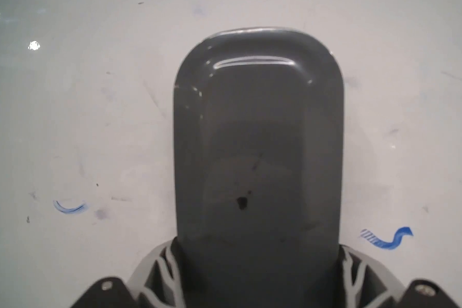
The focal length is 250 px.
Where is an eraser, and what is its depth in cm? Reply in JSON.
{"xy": [258, 179], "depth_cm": 8.7}
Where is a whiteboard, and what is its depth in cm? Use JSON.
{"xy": [440, 65], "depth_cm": 9.2}
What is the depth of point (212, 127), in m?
0.09
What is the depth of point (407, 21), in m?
0.09
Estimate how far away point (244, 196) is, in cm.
8.8
